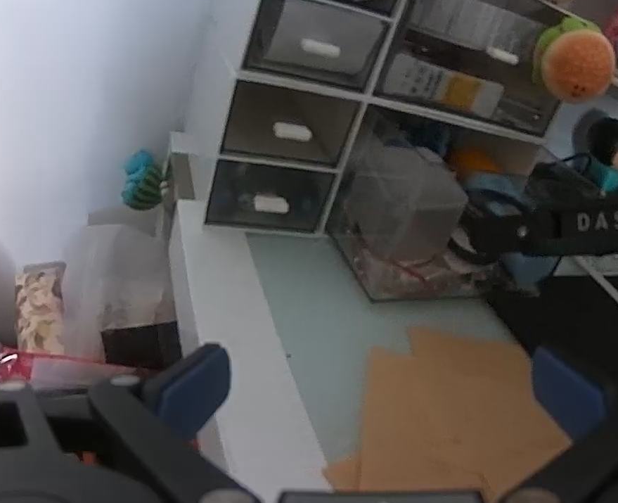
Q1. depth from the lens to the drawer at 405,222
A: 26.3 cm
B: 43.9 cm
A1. A

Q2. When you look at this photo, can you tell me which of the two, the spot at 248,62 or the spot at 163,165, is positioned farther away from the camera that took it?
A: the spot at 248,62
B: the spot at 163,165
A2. B

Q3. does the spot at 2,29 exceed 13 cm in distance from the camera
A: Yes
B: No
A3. A

